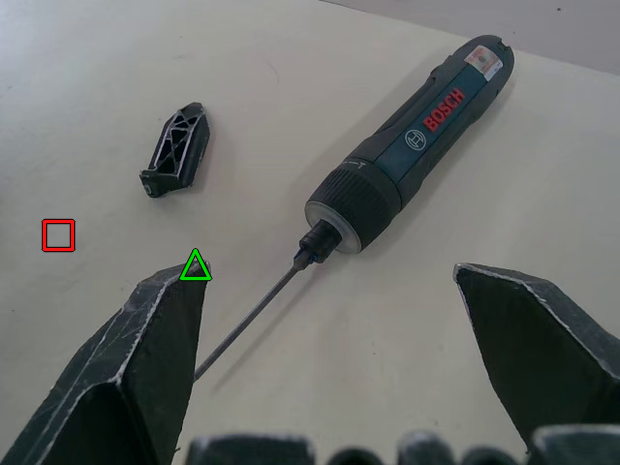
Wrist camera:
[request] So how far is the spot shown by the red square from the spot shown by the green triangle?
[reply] 14.7 centimetres
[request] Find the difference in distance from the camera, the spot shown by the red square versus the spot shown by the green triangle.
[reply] 10.4 centimetres
